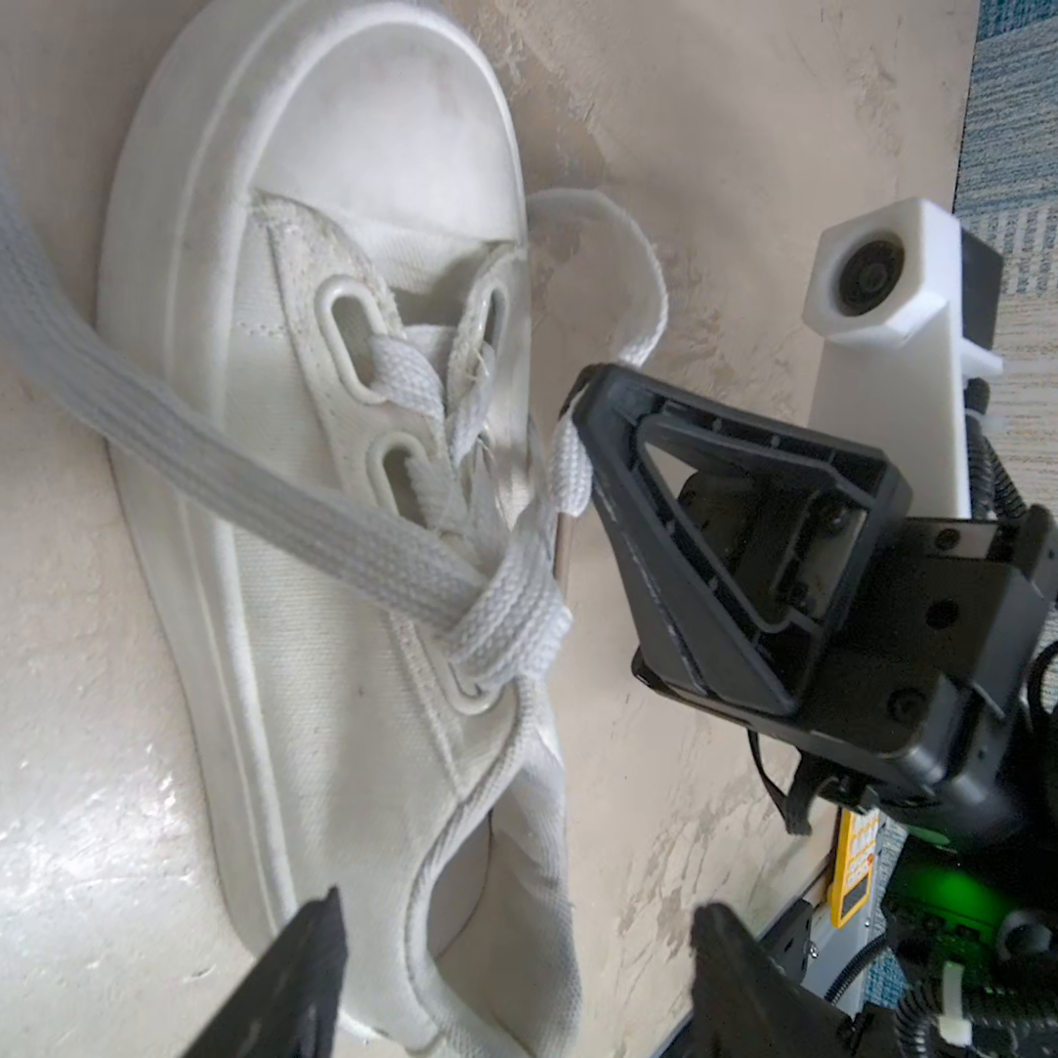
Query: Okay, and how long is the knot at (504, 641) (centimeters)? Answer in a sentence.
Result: In real life, the knot at (504, 641) is about 2.6 cm long.
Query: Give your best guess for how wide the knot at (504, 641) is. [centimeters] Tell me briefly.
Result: The true width of the knot at (504, 641) is 1.8 cm.
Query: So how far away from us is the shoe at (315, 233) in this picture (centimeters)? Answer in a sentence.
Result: As far as I can tell, the shoe at (315, 233) is 12.8 cm from the camera.
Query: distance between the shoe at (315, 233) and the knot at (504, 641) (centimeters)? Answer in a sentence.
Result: The knot at (504, 641) lies at a distance from the shoe at (315, 233) of about 8.3 cm.
